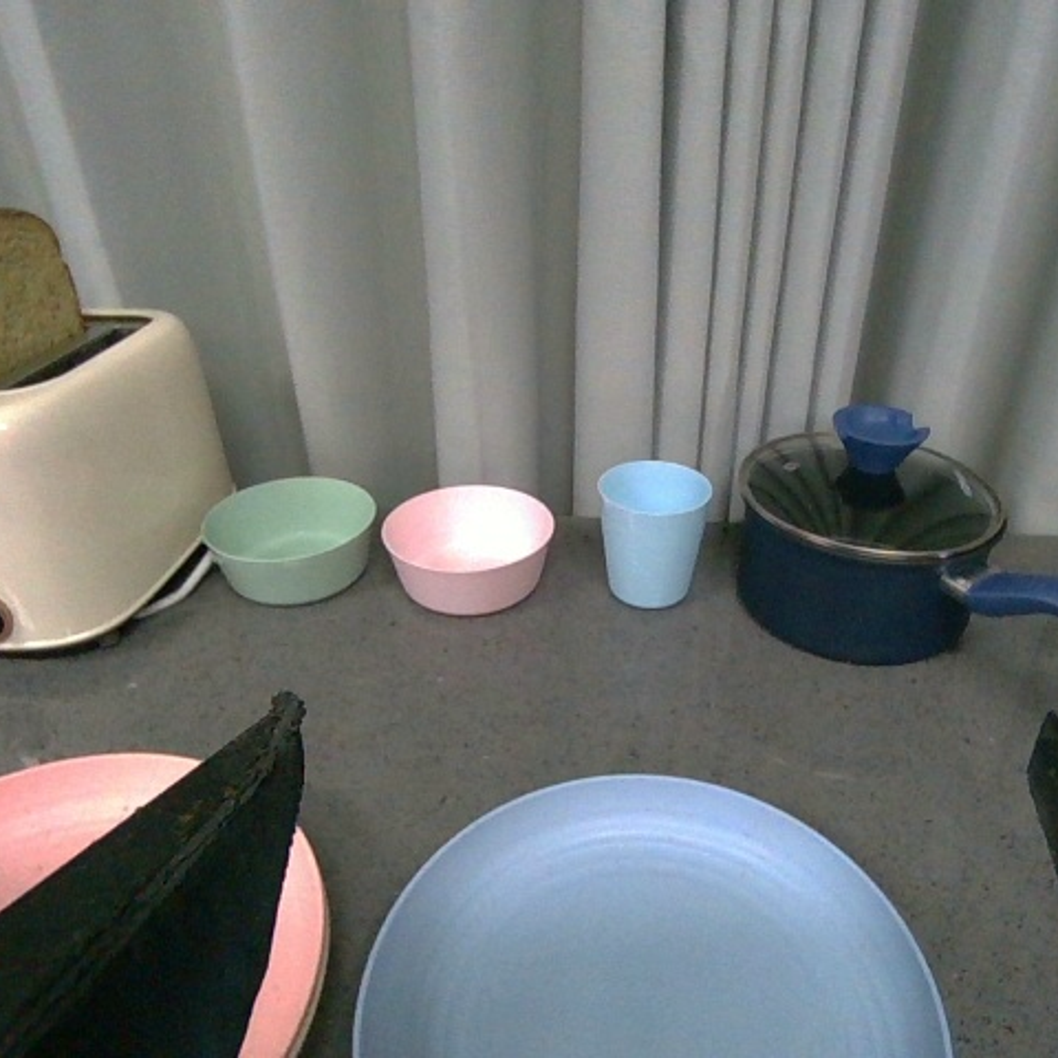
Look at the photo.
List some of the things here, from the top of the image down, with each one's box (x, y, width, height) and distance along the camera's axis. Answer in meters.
light blue cup: [597, 461, 115, 147]; 0.628 m
green bowl: [203, 476, 174, 130]; 0.657 m
pink bowl: [381, 485, 174, 130]; 0.647 m
light blue plate: [353, 776, 599, 282]; 0.388 m

